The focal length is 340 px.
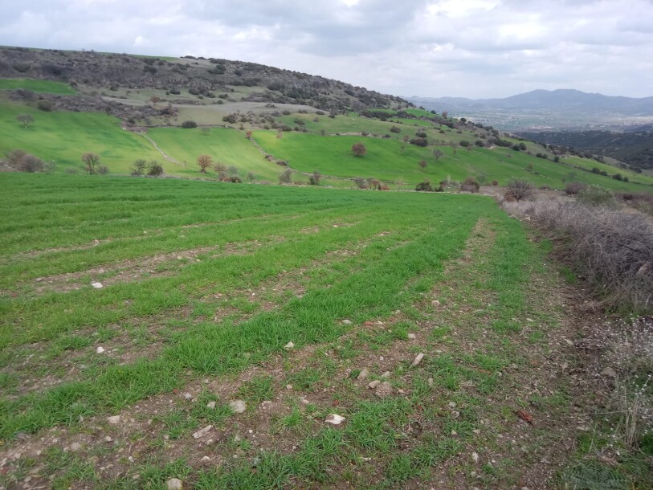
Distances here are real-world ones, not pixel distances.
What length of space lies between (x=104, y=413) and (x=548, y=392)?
6261 mm

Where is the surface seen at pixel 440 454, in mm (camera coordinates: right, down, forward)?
(1345, 2468, 4047)

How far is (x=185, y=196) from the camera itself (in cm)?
1802

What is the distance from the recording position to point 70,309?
6527mm

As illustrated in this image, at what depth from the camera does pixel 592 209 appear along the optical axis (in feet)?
53.3

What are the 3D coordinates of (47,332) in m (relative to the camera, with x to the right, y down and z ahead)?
(-4.65, 1.45, 5.72)

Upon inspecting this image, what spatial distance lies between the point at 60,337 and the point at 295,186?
88.5 feet

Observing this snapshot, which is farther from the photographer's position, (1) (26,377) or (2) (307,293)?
(2) (307,293)

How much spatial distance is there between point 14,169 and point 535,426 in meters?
42.8

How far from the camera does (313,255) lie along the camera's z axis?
10.4 meters

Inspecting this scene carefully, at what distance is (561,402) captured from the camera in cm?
509

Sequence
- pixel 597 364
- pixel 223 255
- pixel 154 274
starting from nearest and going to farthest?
1. pixel 597 364
2. pixel 154 274
3. pixel 223 255

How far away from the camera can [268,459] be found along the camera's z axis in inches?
149

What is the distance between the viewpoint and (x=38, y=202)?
1430cm

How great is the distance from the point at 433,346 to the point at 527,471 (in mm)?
2456

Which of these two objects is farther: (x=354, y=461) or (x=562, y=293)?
(x=562, y=293)

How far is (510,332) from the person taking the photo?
6953 mm

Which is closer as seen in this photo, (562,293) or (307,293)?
(307,293)

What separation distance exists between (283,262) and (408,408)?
5.69 meters

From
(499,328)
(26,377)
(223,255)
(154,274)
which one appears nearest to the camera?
(26,377)

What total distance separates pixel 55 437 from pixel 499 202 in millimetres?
39300

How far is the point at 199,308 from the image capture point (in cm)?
680

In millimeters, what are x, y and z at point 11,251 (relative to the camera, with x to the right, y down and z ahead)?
(-8597, 164, 9367)
